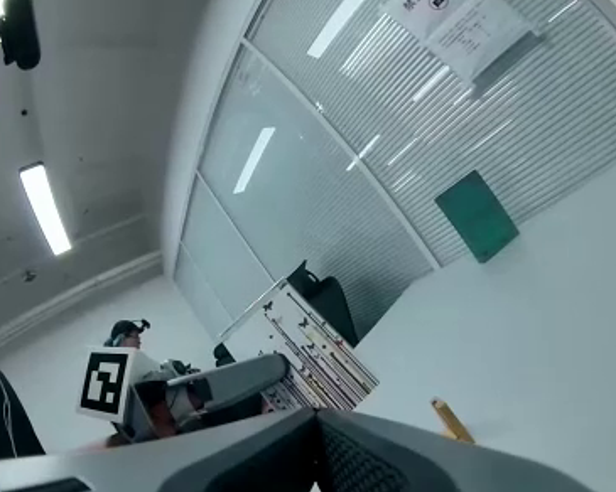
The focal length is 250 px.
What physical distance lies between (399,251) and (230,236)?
4.937 feet

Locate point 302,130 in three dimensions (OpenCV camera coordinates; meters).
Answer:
(-0.031, -0.623, 1.345)

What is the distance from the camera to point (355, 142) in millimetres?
1160

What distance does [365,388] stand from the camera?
193 mm

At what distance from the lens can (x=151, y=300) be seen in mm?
3598

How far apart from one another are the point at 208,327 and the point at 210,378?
381.9 centimetres

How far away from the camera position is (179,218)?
9.116ft

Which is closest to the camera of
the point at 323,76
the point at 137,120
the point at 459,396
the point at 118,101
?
the point at 459,396

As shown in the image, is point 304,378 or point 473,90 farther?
point 473,90

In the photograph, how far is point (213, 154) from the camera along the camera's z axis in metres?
1.98

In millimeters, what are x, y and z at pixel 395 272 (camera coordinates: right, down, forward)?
(442, 125, 1236)

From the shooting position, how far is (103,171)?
2.76 m

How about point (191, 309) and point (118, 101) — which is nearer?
point (118, 101)

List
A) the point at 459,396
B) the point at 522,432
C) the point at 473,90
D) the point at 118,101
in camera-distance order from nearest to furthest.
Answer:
1. the point at 522,432
2. the point at 459,396
3. the point at 473,90
4. the point at 118,101

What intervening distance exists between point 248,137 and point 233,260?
110.3cm

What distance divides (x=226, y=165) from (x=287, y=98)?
0.79 m

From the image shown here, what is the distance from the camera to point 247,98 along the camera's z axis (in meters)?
1.54

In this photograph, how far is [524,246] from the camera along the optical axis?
579mm

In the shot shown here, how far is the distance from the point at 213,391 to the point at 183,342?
3.96 metres

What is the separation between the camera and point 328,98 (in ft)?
3.84

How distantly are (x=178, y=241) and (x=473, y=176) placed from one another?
10.394 feet

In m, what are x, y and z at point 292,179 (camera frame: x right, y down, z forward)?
(-0.091, -0.396, 1.517)

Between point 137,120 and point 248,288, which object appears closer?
point 248,288
